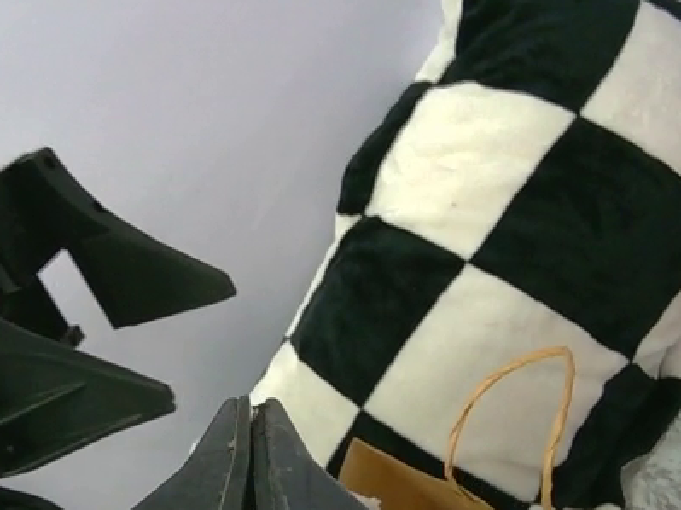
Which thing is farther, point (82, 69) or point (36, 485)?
point (36, 485)

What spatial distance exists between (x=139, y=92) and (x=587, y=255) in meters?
0.427

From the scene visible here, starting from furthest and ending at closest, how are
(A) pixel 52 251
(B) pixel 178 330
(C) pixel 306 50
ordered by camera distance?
(B) pixel 178 330
(C) pixel 306 50
(A) pixel 52 251

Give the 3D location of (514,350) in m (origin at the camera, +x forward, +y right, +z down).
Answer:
(0.604, 0.137, 0.078)

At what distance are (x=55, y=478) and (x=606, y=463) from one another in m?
0.604

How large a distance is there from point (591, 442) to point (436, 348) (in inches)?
5.84

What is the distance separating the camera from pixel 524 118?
2.084 ft

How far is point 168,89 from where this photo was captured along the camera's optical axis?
708 millimetres

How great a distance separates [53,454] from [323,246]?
1.765 feet

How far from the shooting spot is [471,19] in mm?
703

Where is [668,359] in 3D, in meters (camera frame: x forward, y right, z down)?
(0.684, 0.289, 0.094)

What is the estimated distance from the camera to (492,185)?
632mm

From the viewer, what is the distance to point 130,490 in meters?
0.861

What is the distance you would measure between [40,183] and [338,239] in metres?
0.419

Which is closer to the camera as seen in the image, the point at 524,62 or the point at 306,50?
the point at 524,62

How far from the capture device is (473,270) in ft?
2.038

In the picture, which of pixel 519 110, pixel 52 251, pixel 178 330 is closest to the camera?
pixel 52 251

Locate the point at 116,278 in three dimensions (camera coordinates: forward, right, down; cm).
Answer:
(37.2, -11.6, 1.2)

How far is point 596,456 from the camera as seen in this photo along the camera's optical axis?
62.2 cm

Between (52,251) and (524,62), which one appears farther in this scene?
(524,62)

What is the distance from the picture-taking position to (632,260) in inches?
24.36

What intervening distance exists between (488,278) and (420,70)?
248 mm

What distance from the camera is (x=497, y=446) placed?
0.592 m
